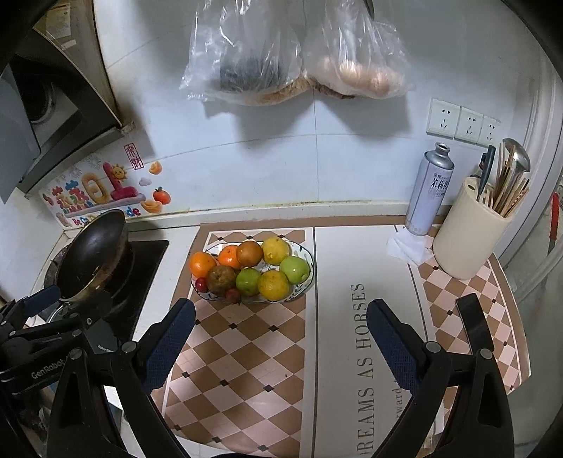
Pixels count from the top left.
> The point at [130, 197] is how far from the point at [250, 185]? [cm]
approx. 40.5 cm
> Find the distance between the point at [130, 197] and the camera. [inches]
approx. 22.5 in
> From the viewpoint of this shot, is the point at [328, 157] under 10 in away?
no
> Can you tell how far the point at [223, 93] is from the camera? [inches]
approx. 10.6 in
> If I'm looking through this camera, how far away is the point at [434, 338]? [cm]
approx. 32.5 cm
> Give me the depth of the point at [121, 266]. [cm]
approx. 43.6 cm
